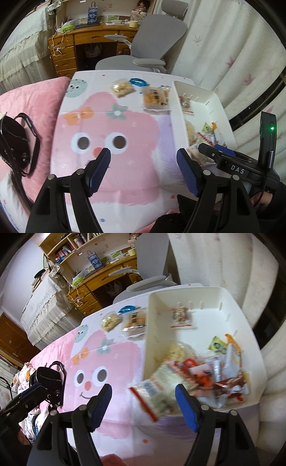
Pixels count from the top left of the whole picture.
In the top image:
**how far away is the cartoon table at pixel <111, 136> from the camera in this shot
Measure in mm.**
324 millimeters.

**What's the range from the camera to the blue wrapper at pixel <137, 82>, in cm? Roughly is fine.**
45 centimeters.

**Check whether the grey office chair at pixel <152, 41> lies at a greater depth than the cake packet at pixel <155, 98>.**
Yes.

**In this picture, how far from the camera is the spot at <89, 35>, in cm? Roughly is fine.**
78 centimeters.

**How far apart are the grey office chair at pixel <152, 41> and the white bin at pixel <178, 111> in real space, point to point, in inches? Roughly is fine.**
28 inches.

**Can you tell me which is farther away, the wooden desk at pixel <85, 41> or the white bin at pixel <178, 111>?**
The wooden desk.

